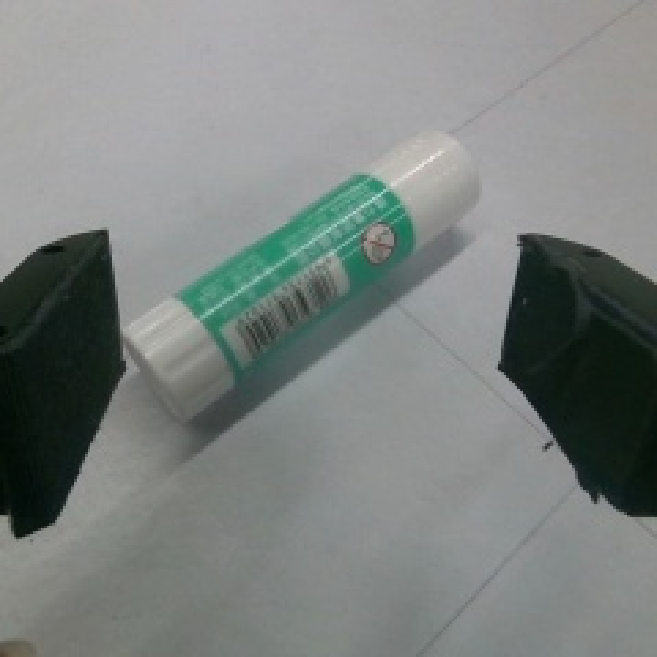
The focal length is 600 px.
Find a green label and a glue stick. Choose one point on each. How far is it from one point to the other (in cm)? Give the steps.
Green label: at (310, 264), depth ≈ 13.5 cm
Glue stick: at (214, 329), depth ≈ 12.8 cm
Gap across the image ≈ 2.6 cm
Depth gap = 13.5 - 12.8 = 0.7 cm
Total distance = √(gap across the image² + depth gap²) = √(2.6² + 0.7²) = 2.7 cm
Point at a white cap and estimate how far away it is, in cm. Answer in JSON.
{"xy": [425, 171], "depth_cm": 14.8}
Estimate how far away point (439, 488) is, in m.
0.14
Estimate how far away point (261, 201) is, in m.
0.18
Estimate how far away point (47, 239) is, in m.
0.17
